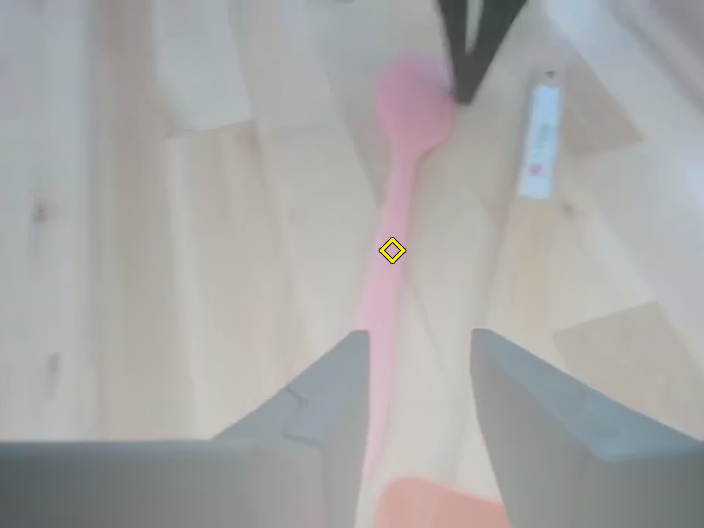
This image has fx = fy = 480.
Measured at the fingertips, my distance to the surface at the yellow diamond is 9.1 centimetres.
